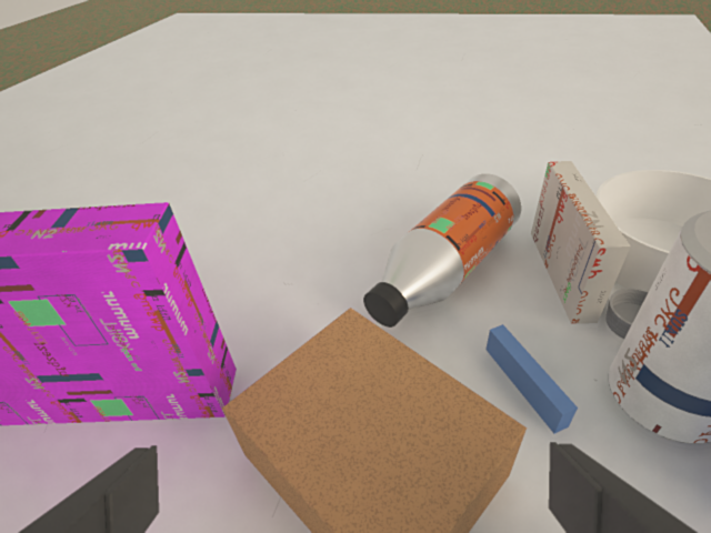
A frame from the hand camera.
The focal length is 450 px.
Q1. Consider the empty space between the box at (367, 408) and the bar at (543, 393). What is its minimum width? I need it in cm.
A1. 4

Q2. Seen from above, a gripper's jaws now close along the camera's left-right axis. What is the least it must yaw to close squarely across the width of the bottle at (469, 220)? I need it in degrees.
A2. 43

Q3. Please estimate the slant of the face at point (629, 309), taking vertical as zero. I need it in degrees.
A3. 89

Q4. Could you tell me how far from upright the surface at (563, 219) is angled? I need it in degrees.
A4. 0

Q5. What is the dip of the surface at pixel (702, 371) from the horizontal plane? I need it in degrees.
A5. 90

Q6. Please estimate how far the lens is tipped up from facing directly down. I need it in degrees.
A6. 48

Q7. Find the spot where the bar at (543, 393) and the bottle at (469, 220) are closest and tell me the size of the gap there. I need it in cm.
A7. 4

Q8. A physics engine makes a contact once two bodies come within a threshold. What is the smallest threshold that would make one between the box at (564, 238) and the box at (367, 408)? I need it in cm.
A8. 13

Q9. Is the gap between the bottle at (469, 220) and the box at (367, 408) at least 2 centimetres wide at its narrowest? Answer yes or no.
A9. Yes

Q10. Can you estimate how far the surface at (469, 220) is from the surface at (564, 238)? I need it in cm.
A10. 7

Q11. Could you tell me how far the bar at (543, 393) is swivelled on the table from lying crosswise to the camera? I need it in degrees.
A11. 67

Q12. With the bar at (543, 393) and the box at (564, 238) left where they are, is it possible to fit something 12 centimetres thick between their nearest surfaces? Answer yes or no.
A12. No

